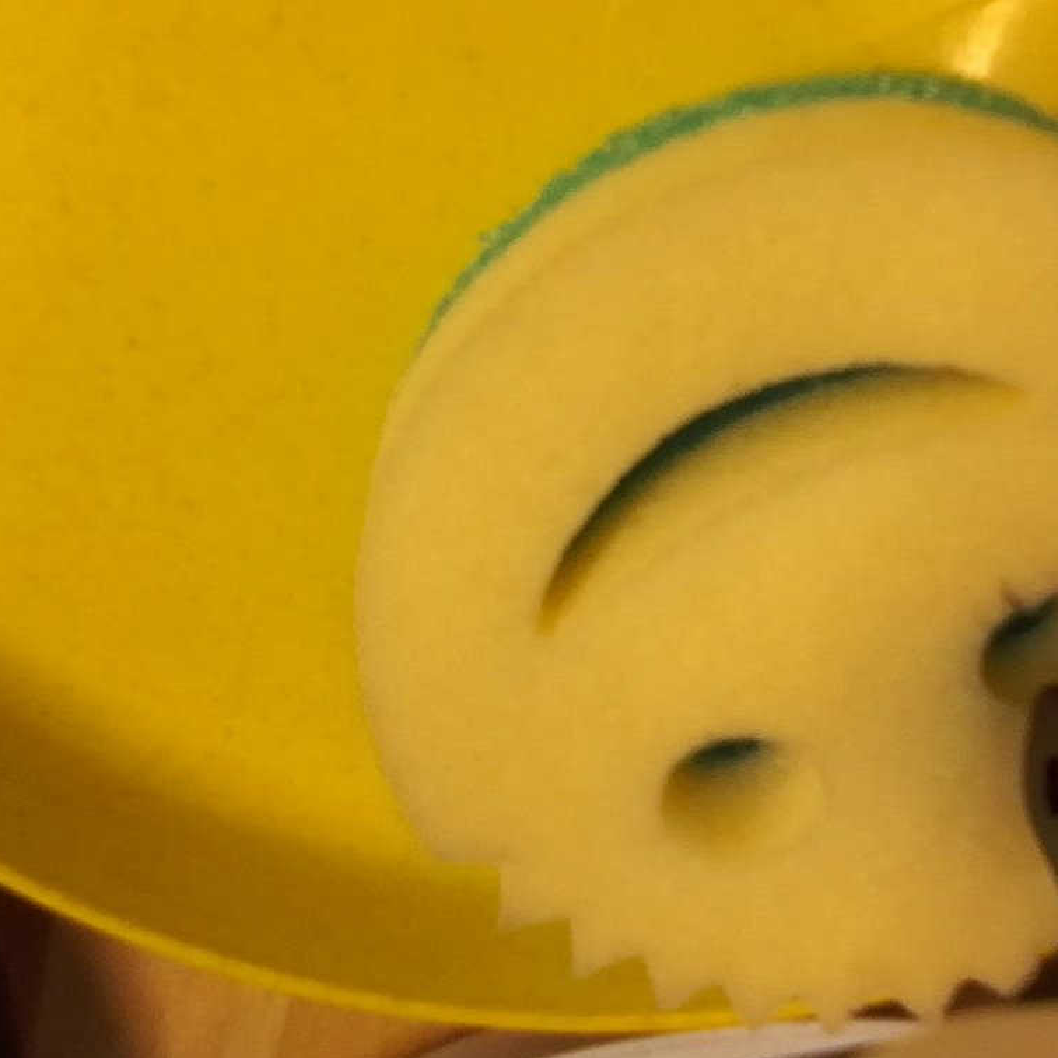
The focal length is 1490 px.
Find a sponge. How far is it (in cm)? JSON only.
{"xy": [855, 382], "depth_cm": 14.3}
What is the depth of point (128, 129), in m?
0.157
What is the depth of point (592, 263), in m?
0.132
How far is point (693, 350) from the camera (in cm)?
13.5
